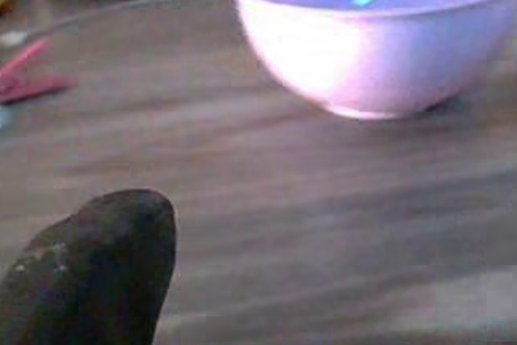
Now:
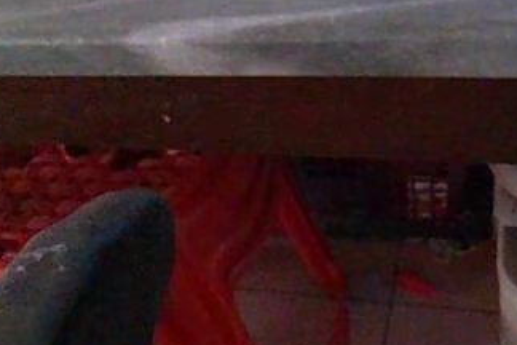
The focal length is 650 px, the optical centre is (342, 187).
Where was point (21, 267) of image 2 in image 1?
on the gripper
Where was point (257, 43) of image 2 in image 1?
out of view
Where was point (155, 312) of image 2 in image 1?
on the gripper
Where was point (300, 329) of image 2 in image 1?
out of view
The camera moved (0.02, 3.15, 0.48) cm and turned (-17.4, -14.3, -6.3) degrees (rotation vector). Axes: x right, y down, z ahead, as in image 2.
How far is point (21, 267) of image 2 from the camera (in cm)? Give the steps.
In image 1: it moves with the camera, so can't triangulate
Depth ≈ 7.0 cm
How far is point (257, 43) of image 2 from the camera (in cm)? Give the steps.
In image 1: out of view, so can't triangulate
Depth ≈ 21.5 cm
